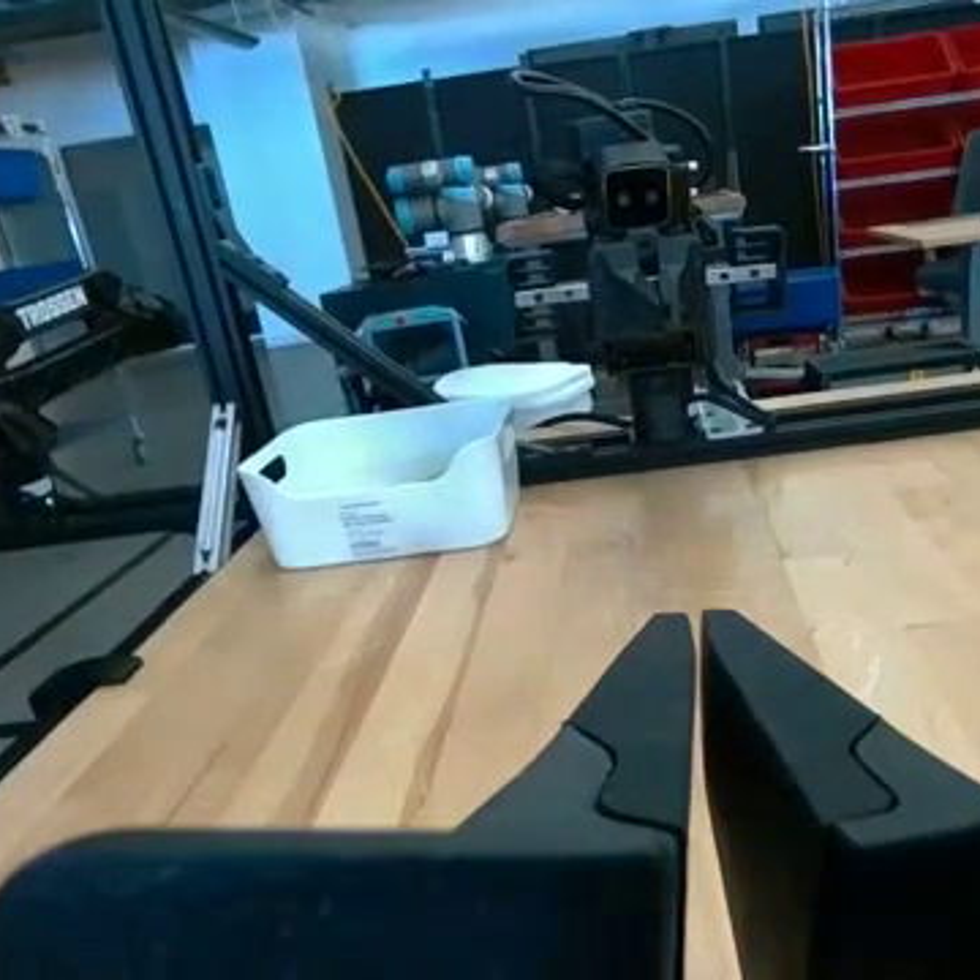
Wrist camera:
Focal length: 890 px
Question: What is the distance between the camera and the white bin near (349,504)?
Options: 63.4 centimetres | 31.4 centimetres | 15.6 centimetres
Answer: 63.4 centimetres

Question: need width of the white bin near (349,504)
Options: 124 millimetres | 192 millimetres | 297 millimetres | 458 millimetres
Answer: 192 millimetres

